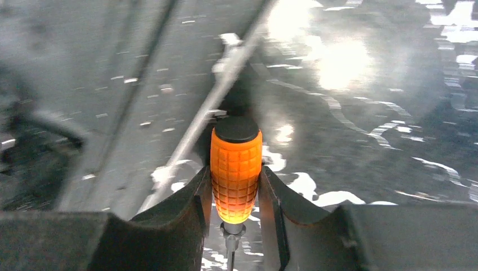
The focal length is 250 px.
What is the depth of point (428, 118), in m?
0.139
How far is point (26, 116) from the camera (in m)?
0.127
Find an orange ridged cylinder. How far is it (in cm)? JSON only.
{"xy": [236, 141], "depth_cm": 11.6}
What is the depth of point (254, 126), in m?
0.123
